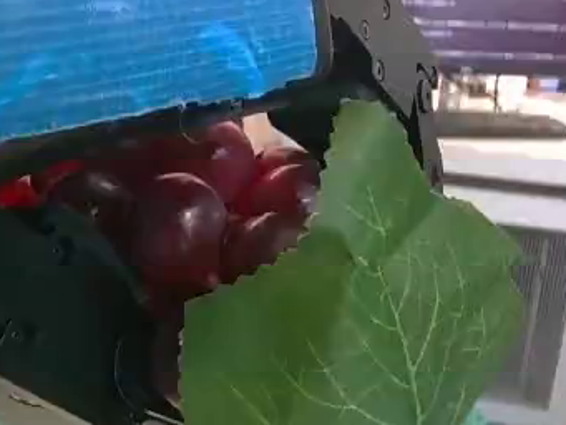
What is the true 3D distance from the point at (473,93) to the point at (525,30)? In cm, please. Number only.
23

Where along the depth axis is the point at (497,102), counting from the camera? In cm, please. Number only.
147

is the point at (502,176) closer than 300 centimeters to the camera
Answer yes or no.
Yes.

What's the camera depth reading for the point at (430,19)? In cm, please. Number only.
128

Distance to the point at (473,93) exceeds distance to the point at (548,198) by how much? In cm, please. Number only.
29

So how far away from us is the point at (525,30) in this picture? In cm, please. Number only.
124

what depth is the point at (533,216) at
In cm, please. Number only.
118

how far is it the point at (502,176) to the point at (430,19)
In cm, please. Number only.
35

